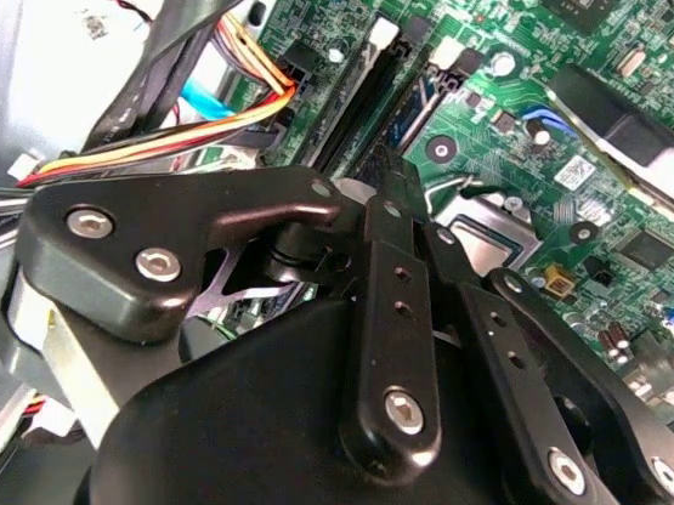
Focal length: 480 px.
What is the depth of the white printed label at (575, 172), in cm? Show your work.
True size ≈ 1.2 cm
Endpoints: (563, 185), (587, 162)
Apparent size = √((587 - 563)² + (185 - 162)²) = 33 px
Depth = focal length × true size / apparent size = 480 × 1.2 / 33 = 17.5 cm
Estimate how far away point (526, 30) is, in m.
0.16
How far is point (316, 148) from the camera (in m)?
0.17
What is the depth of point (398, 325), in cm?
8.2
